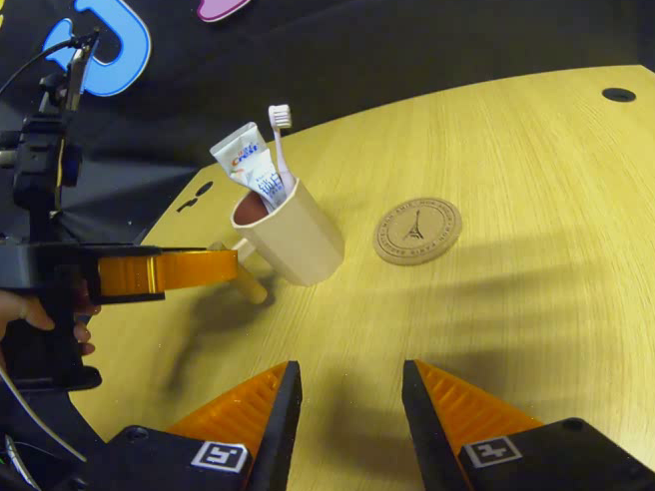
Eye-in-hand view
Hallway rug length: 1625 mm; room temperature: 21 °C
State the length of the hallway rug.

The hallway rug is 1625 mm long.

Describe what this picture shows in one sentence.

A gripper's orange and black fingers face a table holding a cup with a toothbrush and a tube of toothpaste in it, next to a round coaster, while another gripper reaches in from the left.

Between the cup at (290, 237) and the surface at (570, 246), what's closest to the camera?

The surface at (570, 246)

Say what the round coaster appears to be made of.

The round coaster appears to be made of cork.

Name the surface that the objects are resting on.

A light wood-grain tabletop

